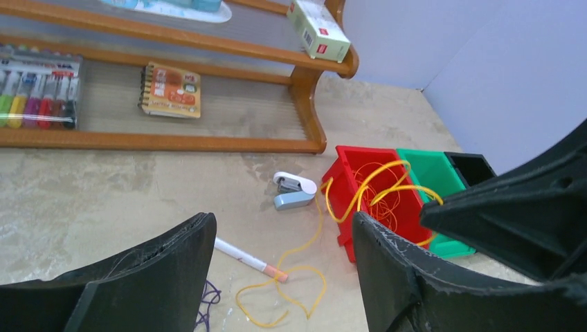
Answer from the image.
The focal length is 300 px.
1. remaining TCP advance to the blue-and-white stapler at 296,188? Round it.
20 centimeters
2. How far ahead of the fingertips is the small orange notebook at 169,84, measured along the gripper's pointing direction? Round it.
32 centimeters
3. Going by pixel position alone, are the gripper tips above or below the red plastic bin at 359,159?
below
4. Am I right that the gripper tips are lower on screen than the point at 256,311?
no
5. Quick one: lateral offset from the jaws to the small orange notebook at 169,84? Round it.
19 centimeters to the left
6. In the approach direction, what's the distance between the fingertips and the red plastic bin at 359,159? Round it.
25 centimeters
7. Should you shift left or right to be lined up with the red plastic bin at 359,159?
right
